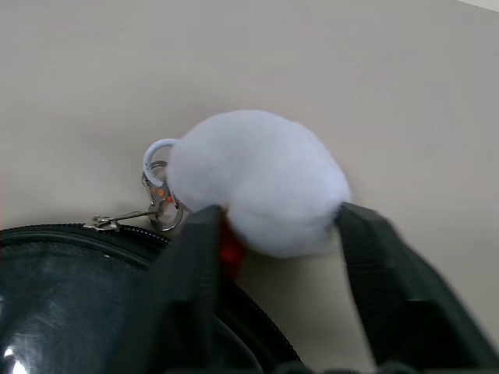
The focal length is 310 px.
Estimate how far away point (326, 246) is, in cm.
10.0
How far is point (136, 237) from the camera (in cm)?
11.4
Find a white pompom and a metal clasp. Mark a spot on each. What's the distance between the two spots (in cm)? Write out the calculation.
White pompom: pixel (262, 179), depth ≈ 9.5 cm
Metal clasp: pixel (159, 199), depth ≈ 12.5 cm
Gap across the image ≈ 4.1 cm
Depth gap = 12.5 - 9.5 = 3.0 cm
Total distance = sqrt(gap across the image^2 + depth gap^2) = sqrt(4.1^2 + 3.0^2) = 5.1 cm
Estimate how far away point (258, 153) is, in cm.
9.8
